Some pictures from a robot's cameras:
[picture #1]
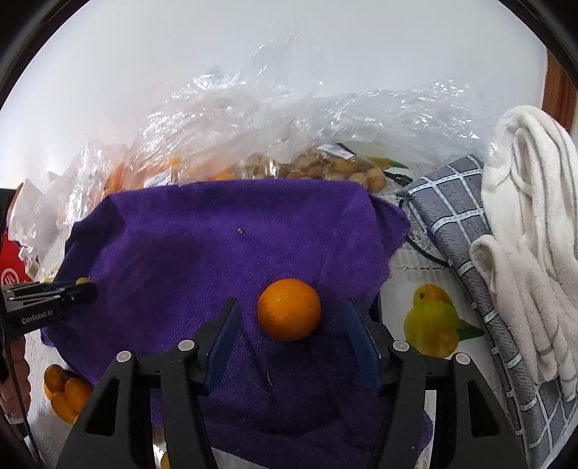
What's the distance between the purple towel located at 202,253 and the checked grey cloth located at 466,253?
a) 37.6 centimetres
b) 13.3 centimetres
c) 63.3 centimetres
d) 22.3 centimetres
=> d
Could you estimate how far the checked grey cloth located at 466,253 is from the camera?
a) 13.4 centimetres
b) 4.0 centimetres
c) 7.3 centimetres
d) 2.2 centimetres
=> a
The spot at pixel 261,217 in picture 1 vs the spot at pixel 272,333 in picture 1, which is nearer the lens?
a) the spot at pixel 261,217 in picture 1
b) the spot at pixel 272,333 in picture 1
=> b
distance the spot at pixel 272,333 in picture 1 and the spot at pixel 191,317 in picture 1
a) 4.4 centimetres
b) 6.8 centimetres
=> b
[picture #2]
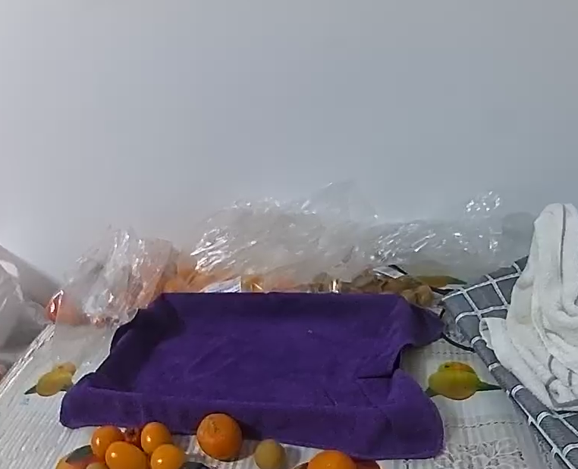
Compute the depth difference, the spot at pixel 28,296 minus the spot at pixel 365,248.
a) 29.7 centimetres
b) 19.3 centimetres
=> a
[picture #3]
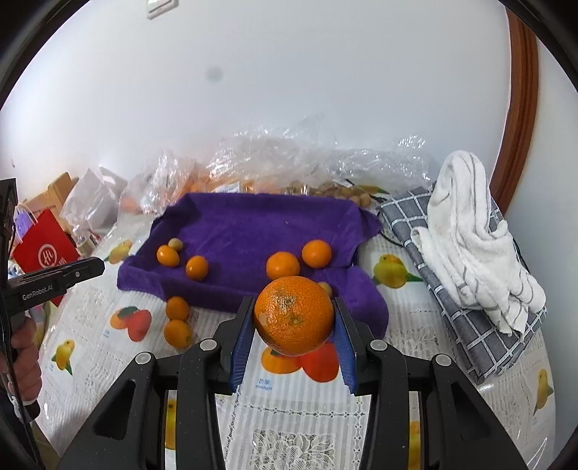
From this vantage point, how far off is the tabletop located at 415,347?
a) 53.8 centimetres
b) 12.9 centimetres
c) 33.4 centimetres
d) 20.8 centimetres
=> d
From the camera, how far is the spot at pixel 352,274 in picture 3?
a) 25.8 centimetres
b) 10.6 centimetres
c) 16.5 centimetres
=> a
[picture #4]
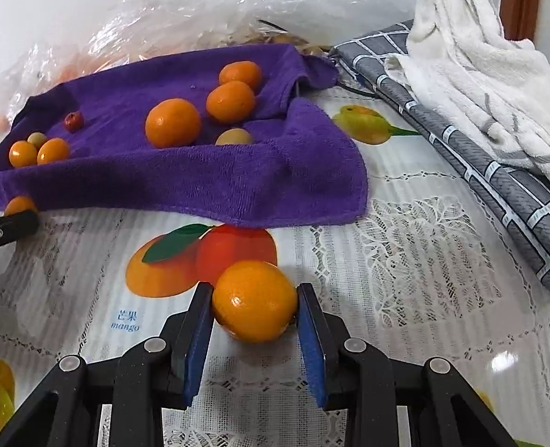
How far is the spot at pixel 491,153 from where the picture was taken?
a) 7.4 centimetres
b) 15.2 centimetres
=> b
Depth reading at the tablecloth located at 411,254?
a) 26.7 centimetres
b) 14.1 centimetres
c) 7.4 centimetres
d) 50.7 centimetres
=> b
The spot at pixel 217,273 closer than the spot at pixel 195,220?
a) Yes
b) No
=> a
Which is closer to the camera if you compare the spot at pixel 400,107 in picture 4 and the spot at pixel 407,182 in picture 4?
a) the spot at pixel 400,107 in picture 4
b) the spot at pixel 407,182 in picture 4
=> b
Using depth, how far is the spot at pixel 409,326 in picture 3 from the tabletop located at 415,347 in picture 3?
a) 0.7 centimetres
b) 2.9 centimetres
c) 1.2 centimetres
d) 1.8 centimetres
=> b
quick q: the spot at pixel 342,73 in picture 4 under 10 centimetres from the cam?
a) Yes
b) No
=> b
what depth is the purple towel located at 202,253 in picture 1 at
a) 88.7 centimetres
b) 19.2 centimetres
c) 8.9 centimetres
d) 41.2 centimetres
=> b
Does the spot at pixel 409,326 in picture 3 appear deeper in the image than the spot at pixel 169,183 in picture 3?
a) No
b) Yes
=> a
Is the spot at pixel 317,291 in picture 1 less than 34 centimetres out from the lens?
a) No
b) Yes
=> b
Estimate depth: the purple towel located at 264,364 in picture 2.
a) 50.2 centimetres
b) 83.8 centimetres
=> a
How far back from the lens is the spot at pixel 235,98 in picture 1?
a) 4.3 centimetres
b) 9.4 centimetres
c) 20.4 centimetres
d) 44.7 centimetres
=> c
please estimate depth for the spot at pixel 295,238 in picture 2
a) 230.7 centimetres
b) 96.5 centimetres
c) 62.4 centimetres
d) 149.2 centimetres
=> c
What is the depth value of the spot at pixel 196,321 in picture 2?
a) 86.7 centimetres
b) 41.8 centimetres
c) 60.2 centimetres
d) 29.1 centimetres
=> c
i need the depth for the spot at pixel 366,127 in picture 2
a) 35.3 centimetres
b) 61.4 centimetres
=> b
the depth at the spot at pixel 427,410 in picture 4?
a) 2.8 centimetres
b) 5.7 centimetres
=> b
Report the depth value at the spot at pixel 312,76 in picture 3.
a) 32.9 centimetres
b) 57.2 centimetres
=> a
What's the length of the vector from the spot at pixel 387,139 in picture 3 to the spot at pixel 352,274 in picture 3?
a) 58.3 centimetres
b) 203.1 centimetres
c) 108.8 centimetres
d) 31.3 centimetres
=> d
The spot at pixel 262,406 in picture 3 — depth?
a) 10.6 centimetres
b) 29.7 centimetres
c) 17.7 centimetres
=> c
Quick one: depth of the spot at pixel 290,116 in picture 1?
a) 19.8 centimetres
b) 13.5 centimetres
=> a
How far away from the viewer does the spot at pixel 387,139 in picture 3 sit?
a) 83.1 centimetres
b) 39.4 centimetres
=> b
